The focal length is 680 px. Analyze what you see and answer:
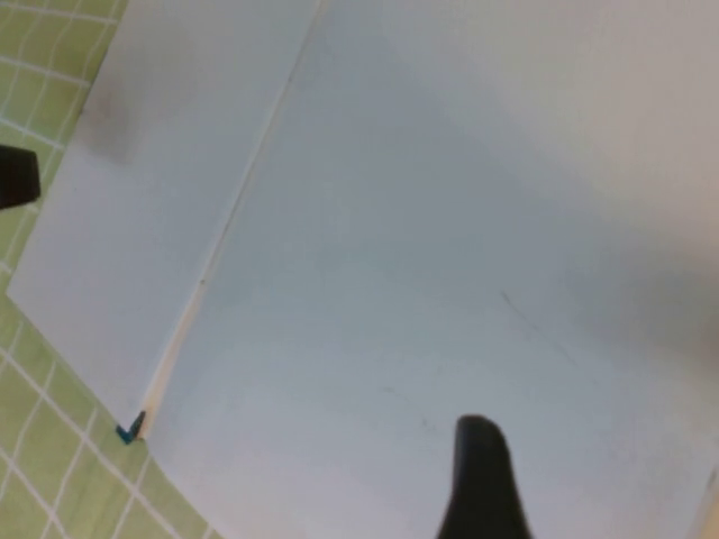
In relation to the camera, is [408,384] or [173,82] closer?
[408,384]

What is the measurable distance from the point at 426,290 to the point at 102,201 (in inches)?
8.25

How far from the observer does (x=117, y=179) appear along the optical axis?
1.120ft

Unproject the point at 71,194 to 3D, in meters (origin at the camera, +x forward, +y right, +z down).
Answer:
(0.369, -0.154, -0.048)

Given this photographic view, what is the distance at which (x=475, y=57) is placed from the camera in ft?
0.710

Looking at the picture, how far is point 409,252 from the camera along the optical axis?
0.211 m

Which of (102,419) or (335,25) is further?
(102,419)

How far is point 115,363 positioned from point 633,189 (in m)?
0.233

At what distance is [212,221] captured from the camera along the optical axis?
0.927 feet

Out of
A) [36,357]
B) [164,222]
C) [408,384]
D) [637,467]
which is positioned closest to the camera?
[637,467]

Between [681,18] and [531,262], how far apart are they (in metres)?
0.074

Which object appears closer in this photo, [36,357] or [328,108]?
[328,108]

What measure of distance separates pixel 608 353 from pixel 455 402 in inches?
1.68

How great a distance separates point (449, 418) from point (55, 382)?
24.0cm

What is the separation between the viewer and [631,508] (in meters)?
0.155

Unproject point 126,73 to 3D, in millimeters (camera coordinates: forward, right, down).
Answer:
(361, -121, -111)

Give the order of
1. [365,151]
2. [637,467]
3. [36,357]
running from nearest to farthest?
[637,467]
[365,151]
[36,357]

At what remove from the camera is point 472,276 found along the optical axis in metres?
0.196

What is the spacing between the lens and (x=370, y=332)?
211mm

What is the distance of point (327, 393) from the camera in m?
0.216

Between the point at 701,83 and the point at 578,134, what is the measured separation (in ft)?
0.104

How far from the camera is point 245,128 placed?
0.931 ft

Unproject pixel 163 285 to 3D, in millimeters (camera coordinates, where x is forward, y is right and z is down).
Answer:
(294, -84, 1)
